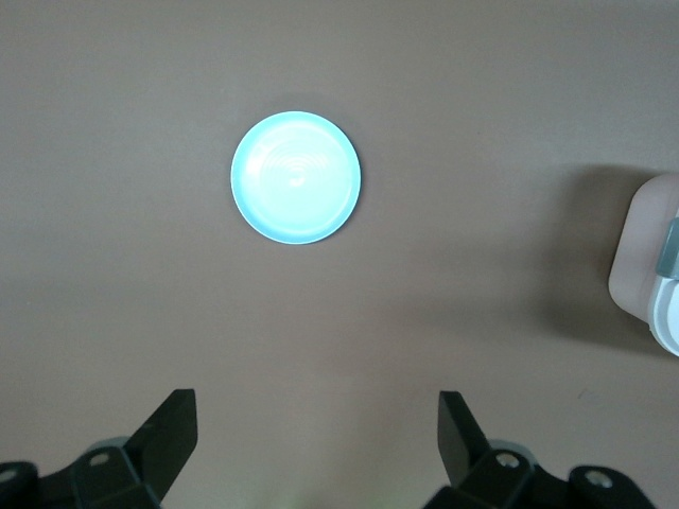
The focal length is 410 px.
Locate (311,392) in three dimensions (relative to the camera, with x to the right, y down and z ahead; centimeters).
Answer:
(-5.0, 21.2, 65.0)

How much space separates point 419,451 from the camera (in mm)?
654

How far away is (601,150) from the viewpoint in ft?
1.864

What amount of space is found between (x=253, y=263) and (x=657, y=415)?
0.658 m

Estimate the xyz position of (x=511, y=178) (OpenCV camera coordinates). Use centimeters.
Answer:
(24.0, -11.4, 58.1)

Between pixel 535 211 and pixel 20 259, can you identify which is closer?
pixel 535 211

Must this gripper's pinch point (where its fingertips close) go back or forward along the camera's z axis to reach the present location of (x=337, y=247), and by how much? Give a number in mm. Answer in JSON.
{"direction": "forward", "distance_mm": 447}

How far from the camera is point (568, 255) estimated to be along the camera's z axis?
1.947 ft

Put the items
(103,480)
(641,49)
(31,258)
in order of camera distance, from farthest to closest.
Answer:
1. (31,258)
2. (641,49)
3. (103,480)

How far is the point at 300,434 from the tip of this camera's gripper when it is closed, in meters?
0.548

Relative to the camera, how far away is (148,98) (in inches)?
23.36

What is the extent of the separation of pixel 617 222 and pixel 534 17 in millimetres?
306

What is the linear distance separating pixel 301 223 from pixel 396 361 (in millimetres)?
255

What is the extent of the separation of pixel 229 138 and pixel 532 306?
20.05 inches

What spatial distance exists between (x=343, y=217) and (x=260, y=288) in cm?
16.8

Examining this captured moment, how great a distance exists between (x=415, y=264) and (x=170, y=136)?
40.7cm

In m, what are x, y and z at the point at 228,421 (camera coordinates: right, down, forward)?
(-0.186, 0.265, 0.666)

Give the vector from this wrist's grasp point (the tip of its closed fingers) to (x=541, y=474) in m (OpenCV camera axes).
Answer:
(0.062, -0.006, -0.058)

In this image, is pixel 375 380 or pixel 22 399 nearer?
pixel 375 380

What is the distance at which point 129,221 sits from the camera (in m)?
0.624

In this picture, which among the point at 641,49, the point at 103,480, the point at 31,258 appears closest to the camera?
the point at 103,480

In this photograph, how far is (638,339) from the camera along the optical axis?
60.7 centimetres

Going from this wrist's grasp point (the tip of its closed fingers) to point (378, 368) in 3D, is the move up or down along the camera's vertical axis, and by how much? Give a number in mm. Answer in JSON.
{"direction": "down", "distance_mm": 107}

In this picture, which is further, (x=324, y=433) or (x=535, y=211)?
(x=324, y=433)

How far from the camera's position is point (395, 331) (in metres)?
0.626

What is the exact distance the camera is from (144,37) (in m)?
0.580

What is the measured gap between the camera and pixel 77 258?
638 mm
